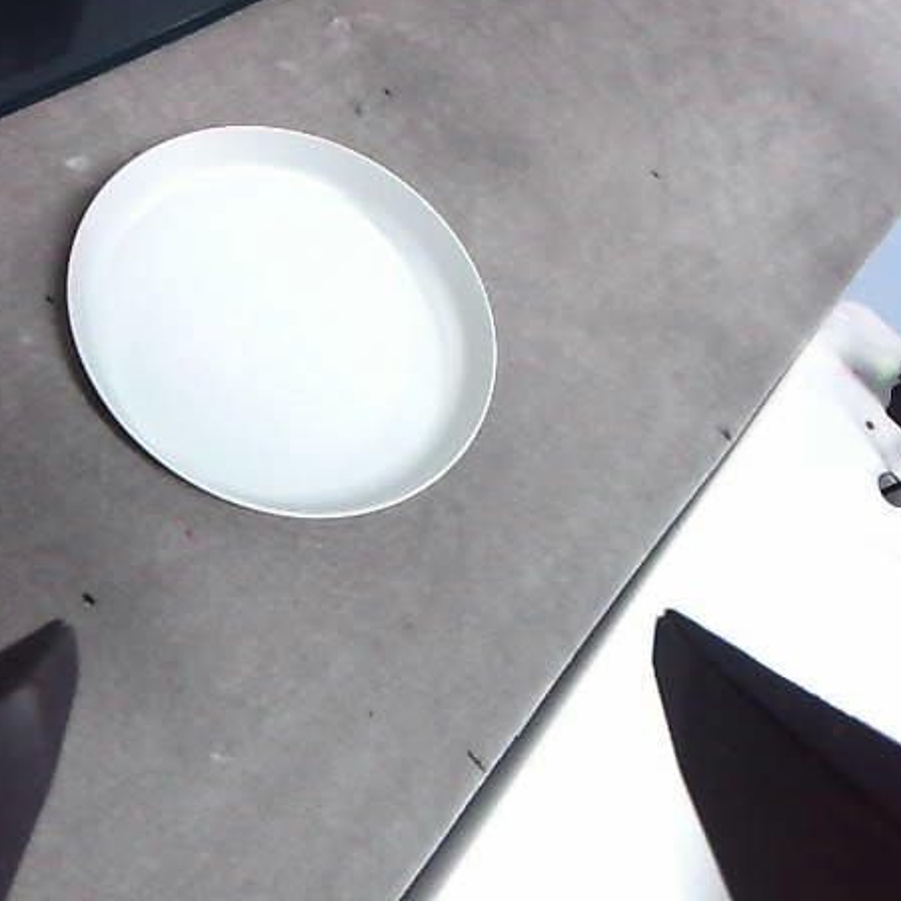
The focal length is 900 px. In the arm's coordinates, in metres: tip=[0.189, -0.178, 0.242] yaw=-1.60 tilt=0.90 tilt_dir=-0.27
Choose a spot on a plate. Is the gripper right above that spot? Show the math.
Plate: at (278, 318)
Going straight down, the gripper lands at: (182, 815)
Offset right in the image ≈ 0.020 m
Offset up in the image ≈ 0.198 m
Image right, in the arm's axes = (cos(yaw), sin(yaw)) = (cos(-1.60), sin(-1.60)) = (-0.029, -1.000)
Image up, in the arm's axes = (-sin(yaw), cos(yaw)) = (1.000, -0.029)
Move = offset right * image right + offset up * image up = 0.020 * (-0.029, -1.000) + 0.198 * (1.000, -0.029) = (0.197, -0.026) m
New position = tip + move = (0.189, -0.178) + (0.197, -0.026) = (0.386, -0.204) m
Length of the move = sqrt(0.197^2 + (-0.026)^2) = 0.199 m
Lined up (within 0.02 m)? 0.199 >= 0.02, so no
